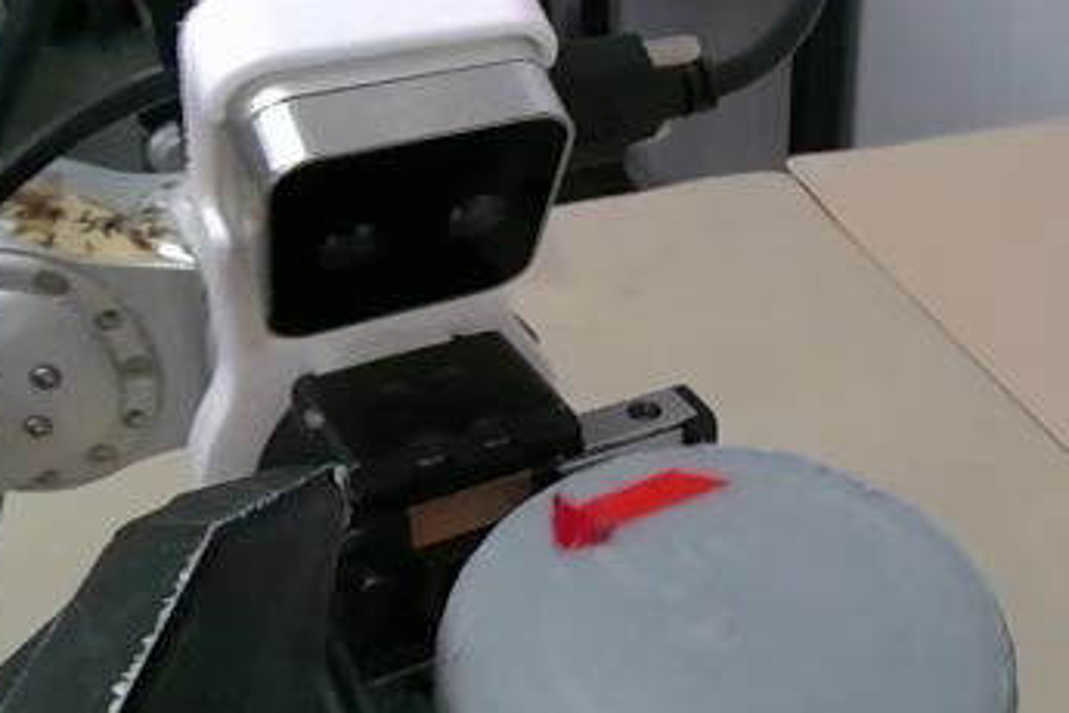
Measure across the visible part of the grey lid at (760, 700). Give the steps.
Real size ~ 4.8 cm
Opposite edges: (441, 700), (1014, 700)
Apparent size = 1014 - 441 = 573 px
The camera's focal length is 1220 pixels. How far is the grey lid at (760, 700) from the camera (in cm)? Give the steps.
Distance from the camera = focal length * real size / apparent size = 1220 * 4.8 / 573 = 10.2 cm
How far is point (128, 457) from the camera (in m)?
0.262
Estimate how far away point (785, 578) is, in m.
0.107
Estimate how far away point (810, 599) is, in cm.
10.5
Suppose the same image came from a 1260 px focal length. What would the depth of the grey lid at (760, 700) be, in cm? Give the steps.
Distance from the camera = focal length * real size / apparent size = 1260 * 4.8 / 573 = 10.6 cm
